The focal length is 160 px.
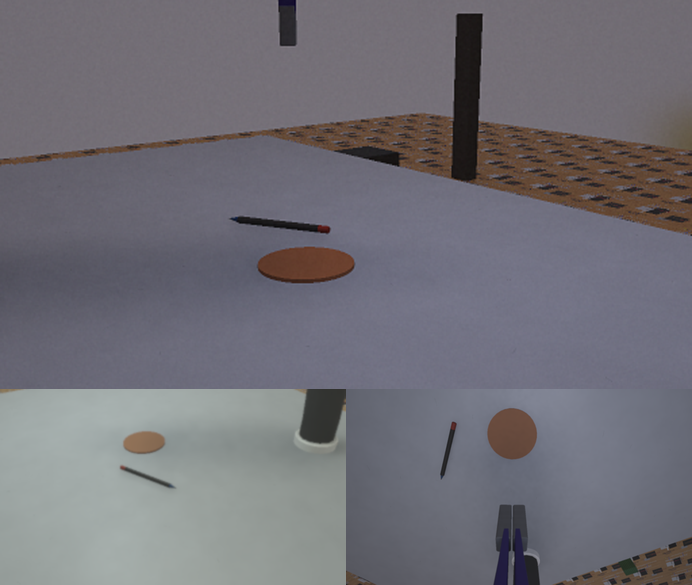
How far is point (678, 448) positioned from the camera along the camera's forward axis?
0.332m

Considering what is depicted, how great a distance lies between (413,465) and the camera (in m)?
0.357

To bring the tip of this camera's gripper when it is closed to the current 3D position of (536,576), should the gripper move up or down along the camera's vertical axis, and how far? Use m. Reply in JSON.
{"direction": "down", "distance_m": 0.227}

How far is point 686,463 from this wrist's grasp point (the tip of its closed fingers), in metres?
0.435

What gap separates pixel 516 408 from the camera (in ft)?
0.970

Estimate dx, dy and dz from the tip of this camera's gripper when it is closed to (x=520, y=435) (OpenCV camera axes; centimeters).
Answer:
(0.9, -12.4, 17.9)

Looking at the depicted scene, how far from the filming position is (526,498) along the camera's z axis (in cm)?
40.0

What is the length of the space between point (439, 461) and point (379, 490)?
186 mm

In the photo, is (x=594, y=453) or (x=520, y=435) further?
(x=594, y=453)

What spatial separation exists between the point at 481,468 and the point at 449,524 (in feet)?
0.666

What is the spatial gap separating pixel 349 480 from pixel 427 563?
0.338 meters

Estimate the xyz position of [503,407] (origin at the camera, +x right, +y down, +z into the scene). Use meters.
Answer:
(-0.028, -0.148, 0.295)

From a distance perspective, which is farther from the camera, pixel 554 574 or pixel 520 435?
pixel 554 574

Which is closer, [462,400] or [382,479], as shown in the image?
[462,400]

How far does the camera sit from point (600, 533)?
46.3 cm

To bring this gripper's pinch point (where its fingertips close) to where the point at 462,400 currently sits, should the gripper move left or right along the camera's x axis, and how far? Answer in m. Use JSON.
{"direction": "left", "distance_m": 0.097}

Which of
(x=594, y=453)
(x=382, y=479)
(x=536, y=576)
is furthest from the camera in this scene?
(x=536, y=576)

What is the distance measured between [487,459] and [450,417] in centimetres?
10.4

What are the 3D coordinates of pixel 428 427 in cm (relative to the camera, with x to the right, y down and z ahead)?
(-18.0, -11.7, 31.5)

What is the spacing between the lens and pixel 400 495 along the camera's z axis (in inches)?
15.74

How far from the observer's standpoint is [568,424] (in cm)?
31.0

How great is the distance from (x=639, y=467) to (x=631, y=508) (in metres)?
0.119

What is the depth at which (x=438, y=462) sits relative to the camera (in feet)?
1.159

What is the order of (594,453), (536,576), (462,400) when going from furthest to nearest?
1. (536,576)
2. (594,453)
3. (462,400)

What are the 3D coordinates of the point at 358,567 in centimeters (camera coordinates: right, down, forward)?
(-56.7, 28.4, 56.0)

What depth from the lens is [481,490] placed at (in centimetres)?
39.0

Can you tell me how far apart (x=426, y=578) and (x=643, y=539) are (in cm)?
75.0
